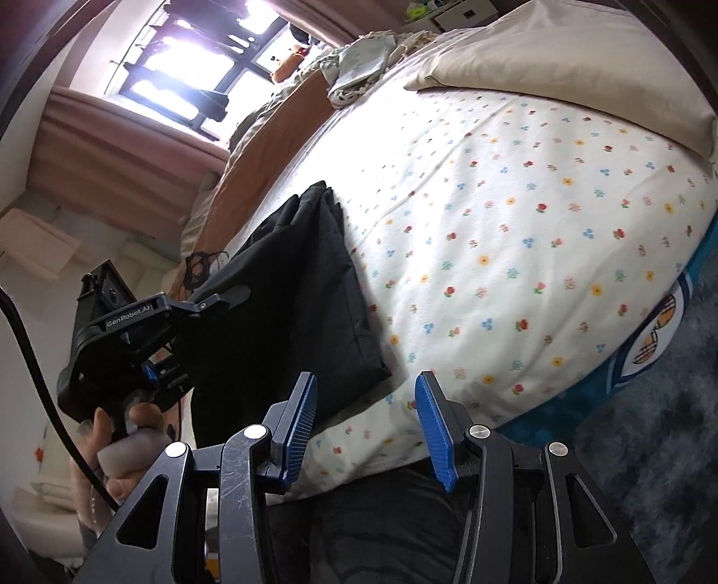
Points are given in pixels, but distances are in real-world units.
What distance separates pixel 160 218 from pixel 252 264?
1.931m

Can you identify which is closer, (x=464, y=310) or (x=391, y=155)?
(x=464, y=310)

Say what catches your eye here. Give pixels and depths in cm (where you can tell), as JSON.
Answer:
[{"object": "long strip", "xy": [332, 292], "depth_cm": 24.1}, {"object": "beige pillow", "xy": [561, 59]}, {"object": "flowered bed sheet", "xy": [516, 225], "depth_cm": 15.7}, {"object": "blue rug", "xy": [651, 449]}]

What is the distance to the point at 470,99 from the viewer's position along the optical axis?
236 mm

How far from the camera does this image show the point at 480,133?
20.7cm

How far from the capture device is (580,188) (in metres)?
0.127

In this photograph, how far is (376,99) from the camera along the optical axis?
1.504 ft

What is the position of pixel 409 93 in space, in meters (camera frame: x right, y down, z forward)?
(0.083, -0.372, 0.361)

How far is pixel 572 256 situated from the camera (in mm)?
121

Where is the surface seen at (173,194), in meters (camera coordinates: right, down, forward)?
(-1.268, -0.785, 1.426)

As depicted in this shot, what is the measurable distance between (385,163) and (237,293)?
0.240 m

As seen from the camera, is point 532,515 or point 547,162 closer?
point 532,515

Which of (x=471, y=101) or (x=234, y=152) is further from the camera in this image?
(x=234, y=152)

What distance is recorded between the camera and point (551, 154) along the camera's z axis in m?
0.147

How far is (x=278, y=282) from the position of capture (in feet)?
0.811

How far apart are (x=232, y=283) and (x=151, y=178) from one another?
1875 mm

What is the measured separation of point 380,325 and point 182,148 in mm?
1779

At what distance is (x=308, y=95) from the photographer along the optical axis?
729 millimetres
